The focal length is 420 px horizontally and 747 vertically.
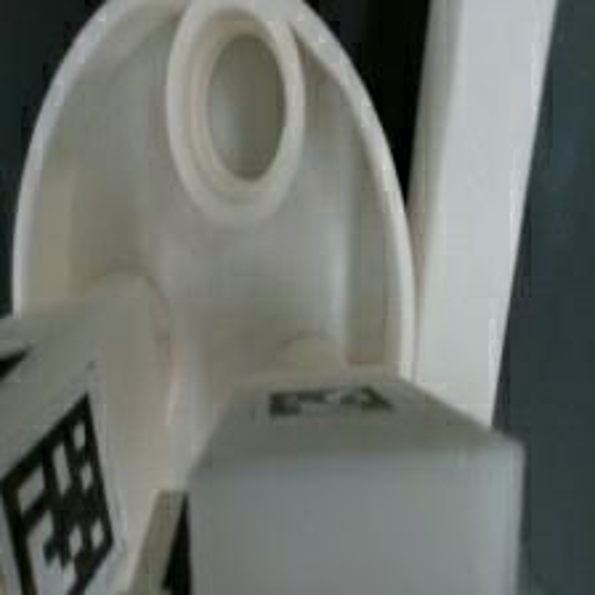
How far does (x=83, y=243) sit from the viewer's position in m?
0.119

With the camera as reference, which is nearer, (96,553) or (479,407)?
(96,553)

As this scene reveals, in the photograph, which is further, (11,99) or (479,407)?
(11,99)

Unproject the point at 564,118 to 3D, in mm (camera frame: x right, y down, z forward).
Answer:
(78, -29, 125)

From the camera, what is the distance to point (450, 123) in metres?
0.098

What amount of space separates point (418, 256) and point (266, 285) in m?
0.045

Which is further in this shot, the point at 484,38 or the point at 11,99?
the point at 11,99

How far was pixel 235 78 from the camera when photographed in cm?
11.9

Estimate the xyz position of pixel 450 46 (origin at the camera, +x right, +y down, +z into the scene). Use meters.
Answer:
(0.036, -0.033, 0.101)

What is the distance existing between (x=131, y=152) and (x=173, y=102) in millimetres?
21

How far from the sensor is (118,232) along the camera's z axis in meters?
0.122

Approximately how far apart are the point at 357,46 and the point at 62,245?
0.289ft

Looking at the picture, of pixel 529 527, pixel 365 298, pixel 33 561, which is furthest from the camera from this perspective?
pixel 529 527

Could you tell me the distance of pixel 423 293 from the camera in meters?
0.106

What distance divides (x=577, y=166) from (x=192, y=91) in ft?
0.373

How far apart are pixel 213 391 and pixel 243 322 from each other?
0.62 inches

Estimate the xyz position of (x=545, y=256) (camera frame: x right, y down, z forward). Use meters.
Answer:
(0.076, -0.006, 0.131)

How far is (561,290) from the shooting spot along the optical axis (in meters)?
0.132

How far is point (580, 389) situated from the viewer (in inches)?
5.38

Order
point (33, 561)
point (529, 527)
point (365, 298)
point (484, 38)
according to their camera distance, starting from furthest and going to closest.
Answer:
1. point (529, 527)
2. point (365, 298)
3. point (484, 38)
4. point (33, 561)

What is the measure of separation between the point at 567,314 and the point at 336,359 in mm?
75

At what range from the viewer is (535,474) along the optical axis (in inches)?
5.56

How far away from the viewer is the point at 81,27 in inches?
4.91
